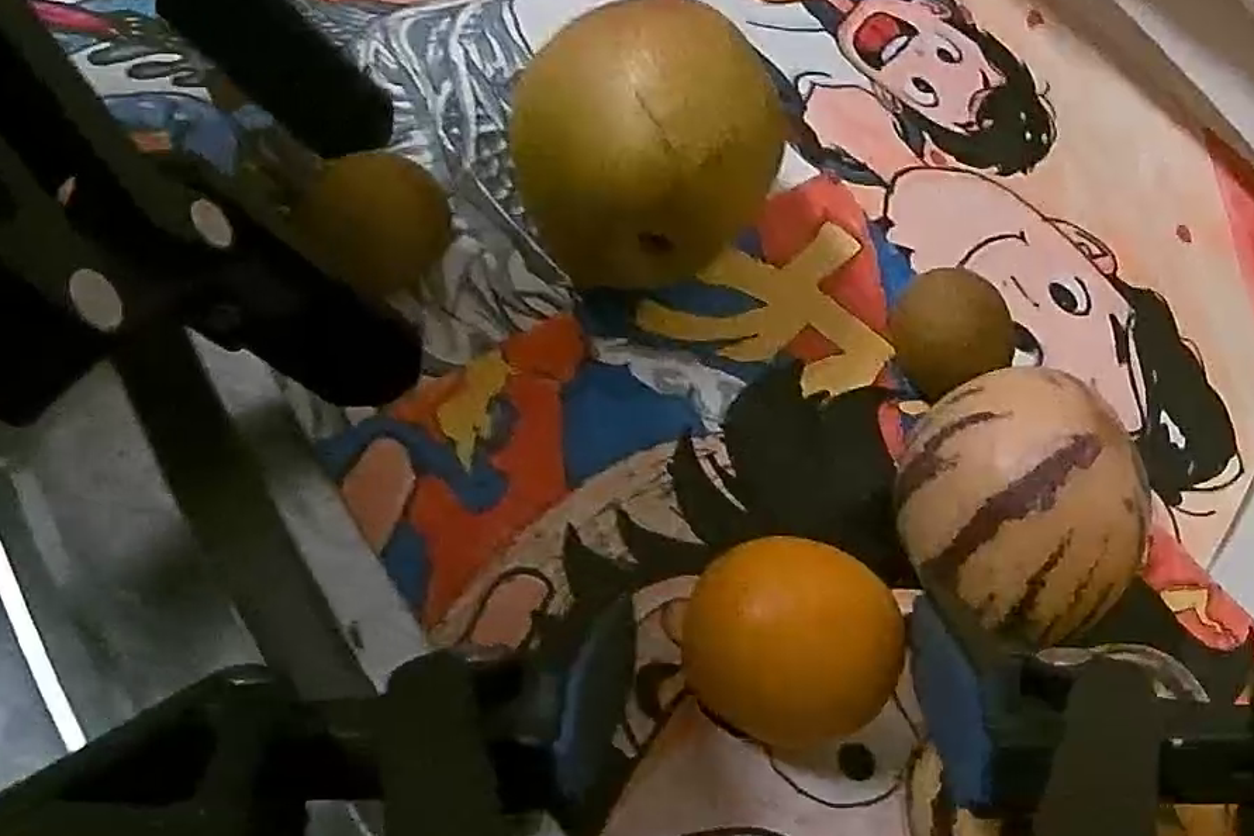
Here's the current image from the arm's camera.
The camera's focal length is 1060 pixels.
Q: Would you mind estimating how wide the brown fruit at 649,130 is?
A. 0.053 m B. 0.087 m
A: A
